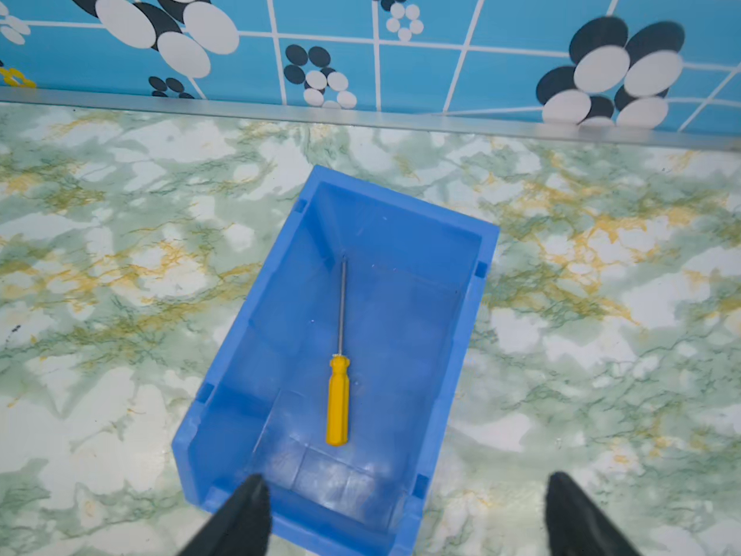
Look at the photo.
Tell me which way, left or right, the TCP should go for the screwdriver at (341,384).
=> Left
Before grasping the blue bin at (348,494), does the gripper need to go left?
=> Yes
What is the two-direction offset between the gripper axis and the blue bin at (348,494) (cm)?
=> 3.5 centimetres left, then 21.3 centimetres down
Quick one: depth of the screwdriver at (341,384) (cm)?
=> 34.6 centimetres
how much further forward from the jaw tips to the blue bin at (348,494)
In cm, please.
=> 15.6 centimetres
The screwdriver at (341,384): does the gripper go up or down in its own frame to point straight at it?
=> Down
